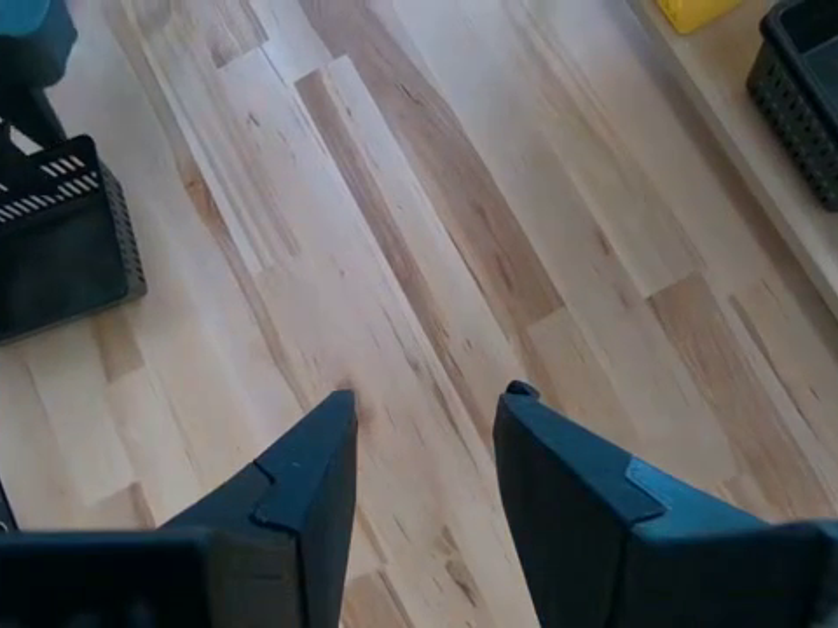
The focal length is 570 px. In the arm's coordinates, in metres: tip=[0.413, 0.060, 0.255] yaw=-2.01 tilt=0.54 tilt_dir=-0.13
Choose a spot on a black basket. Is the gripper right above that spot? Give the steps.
Black basket: at (28, 264)
Going straight down, the gripper lands at: (464, 405)
Error right in the image ≈ -0.312 m
Error up in the image ≈ 0.101 m
Image right, in the arm's axes = (cos(yaw), sin(yaw)) = (cos(-2.01), sin(-2.01)) = (-0.425, -0.905)
Image up, in the arm's axes = (-sin(yaw), cos(yaw)) = (0.905, -0.425)
Move = error right × image right + error up × image up = -0.312 × (-0.425, -0.905) + 0.101 × (0.905, -0.425) = (0.224, 0.239) m
Target = tip + move = (0.413, 0.060) + (0.224, 0.239) = (0.637, 0.299) m
Distance to move = √(0.224² + 0.239²) = 0.328 m
Lined up (within 0.02 m)? 0.328 ≥ 0.02, so no
